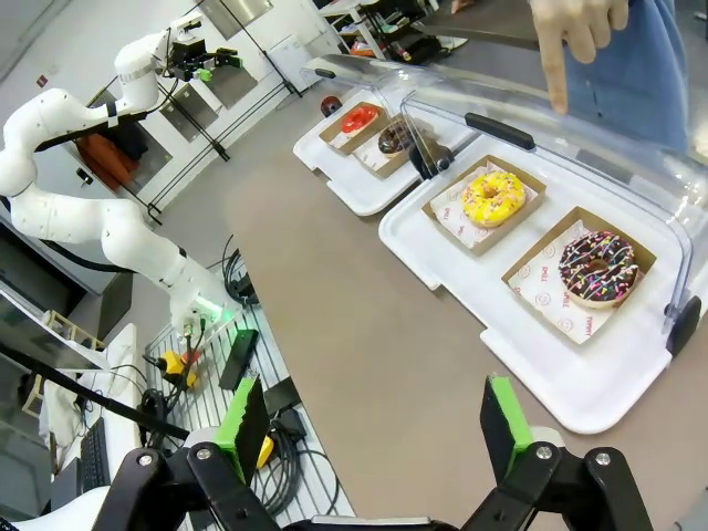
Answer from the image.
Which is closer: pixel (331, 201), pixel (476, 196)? Pixel (476, 196).
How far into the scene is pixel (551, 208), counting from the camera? ~0.505 meters.
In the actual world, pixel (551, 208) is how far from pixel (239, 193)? ~0.829 meters.
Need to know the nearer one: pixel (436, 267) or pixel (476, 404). Pixel (476, 404).
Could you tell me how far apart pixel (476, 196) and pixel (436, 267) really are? ~0.117 meters.
